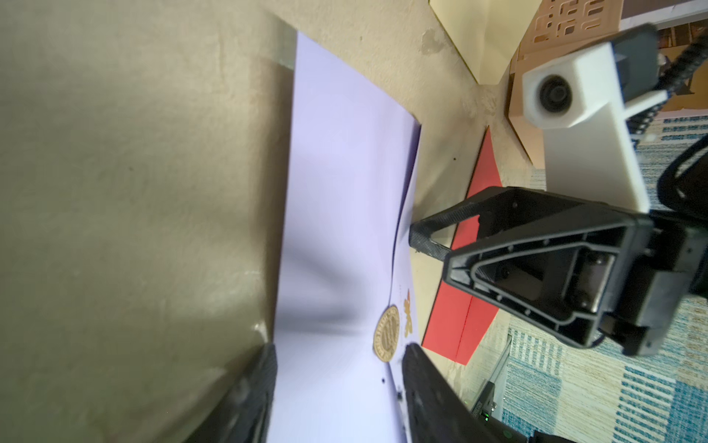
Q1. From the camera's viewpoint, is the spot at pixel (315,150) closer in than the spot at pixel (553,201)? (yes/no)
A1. Yes

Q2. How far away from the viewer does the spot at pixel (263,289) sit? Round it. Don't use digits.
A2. Nine centimetres

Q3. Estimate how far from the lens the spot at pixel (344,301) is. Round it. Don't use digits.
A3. Twelve centimetres

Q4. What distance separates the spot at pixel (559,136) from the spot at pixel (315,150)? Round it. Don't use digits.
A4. Fourteen centimetres

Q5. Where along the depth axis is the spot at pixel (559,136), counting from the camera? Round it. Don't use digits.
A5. Fourteen centimetres

